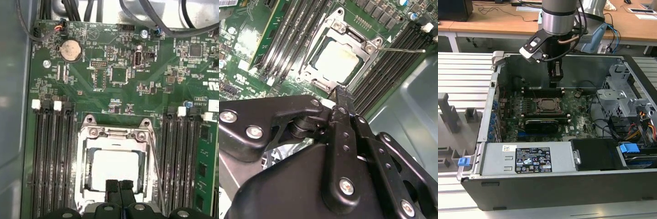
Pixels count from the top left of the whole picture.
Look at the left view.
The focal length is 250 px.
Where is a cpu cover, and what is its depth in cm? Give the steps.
Pixel: (116, 135)
Edges: (76, 162), (156, 156)
Size in pixels = sqrt((156 - 76)**2 + (162 - 156)**2) = 80 px
Actual size ~ 7.8 cm
Distance = focal length * actual size / size in pixels = 250 * 7.8 / 80 = 24.4 cm
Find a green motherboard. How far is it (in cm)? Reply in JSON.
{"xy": [119, 76], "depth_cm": 24.6}
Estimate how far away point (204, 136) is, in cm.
22.5
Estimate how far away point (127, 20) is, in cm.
25.9
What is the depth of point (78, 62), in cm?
24.7
